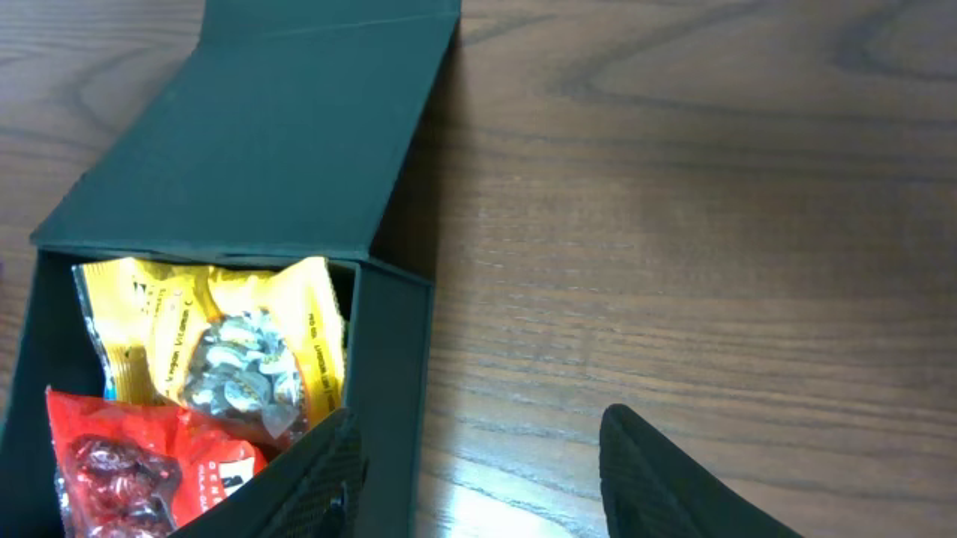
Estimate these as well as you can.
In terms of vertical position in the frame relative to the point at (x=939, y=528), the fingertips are further up.
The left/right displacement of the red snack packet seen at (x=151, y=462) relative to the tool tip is 15.4 centimetres to the left.
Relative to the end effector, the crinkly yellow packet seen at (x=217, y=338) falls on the left.
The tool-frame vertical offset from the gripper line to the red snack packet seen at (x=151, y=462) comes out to 10.8 centimetres down.
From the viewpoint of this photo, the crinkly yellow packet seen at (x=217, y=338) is 24.2 centimetres away.
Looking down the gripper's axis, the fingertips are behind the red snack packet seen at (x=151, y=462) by 9.6 centimetres.
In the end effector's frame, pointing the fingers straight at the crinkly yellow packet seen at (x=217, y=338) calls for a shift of 13.0 centimetres to the left and 6.2 centimetres down.
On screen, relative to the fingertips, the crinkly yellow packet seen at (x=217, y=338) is higher.
